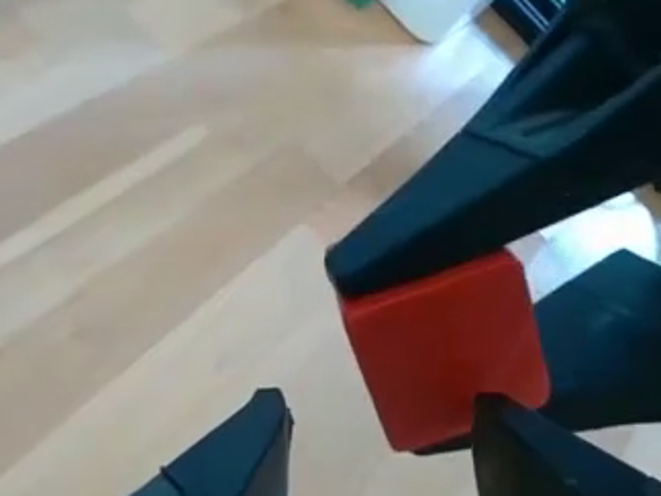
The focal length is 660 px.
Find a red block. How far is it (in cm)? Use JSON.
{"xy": [441, 331], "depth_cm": 11.0}
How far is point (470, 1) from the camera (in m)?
0.547
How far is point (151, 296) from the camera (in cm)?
37.4
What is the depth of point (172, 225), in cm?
39.9
